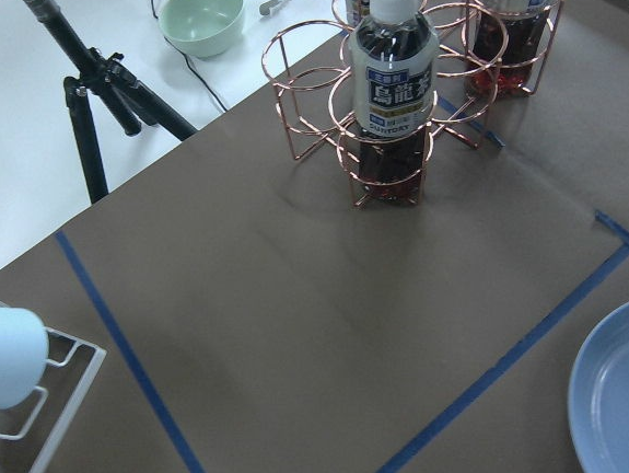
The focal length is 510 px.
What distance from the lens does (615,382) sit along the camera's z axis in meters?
0.38

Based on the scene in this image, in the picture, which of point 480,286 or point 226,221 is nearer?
point 480,286

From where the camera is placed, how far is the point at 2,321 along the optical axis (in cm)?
32.9

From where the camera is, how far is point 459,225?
46.2cm

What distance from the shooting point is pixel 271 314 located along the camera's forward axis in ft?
1.45

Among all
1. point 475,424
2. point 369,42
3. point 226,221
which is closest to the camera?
point 369,42

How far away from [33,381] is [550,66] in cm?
55.5

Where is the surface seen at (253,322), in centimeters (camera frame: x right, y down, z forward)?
(-5.3, 7.4, 43.9)

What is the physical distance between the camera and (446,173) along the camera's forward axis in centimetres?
49.0

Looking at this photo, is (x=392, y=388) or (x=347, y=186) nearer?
(x=392, y=388)

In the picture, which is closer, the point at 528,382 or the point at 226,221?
the point at 528,382

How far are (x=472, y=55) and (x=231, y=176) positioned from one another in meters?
0.28

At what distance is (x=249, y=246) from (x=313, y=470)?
20.1cm

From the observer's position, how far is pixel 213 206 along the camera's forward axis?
0.50 meters

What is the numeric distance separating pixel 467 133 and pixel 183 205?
0.955 ft

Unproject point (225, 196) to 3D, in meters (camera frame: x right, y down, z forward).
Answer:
(-0.088, -0.040, 0.505)

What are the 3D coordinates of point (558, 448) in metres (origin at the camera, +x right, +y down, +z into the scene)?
(0.178, 0.155, 0.368)

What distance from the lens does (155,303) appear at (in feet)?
1.50

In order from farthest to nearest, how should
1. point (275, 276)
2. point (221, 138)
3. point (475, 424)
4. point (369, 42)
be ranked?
point (221, 138)
point (275, 276)
point (475, 424)
point (369, 42)

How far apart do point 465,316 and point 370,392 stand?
0.333ft

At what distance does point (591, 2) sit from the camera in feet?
1.90

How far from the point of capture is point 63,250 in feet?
1.63

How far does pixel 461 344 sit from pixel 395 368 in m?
0.06
